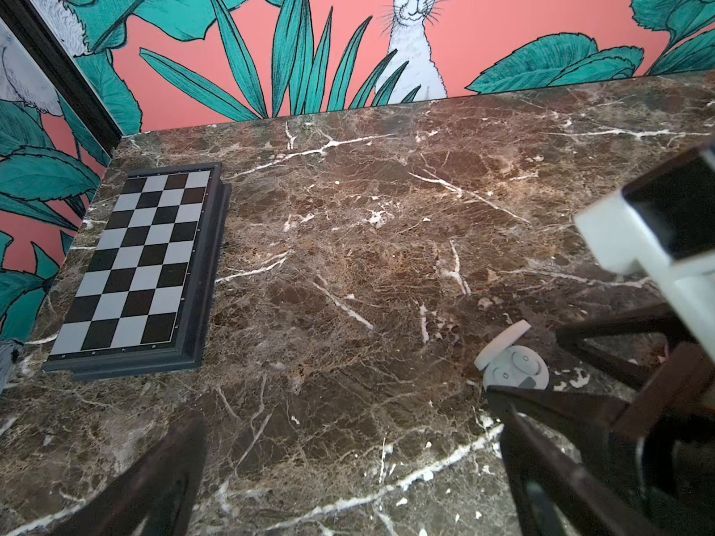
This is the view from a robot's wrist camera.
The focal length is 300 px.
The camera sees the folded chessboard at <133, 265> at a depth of thirty-two centimetres.
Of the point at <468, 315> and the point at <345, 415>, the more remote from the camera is the point at <468, 315>.
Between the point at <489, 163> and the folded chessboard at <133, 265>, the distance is forty-eight centimetres.
